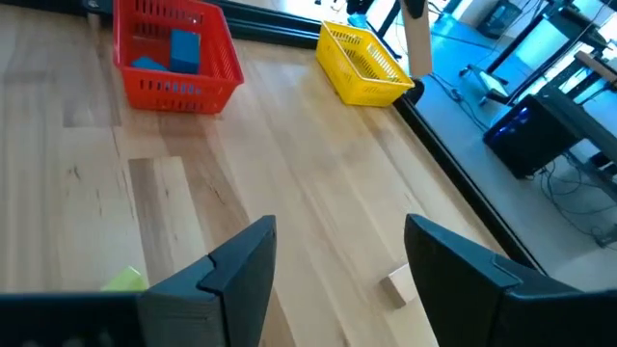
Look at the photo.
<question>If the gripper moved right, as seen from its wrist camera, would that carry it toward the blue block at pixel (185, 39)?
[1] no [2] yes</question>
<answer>1</answer>
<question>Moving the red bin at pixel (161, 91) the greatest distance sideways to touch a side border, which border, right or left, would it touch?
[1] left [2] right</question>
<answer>2</answer>
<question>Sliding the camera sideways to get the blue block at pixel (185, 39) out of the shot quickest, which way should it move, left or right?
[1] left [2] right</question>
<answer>2</answer>
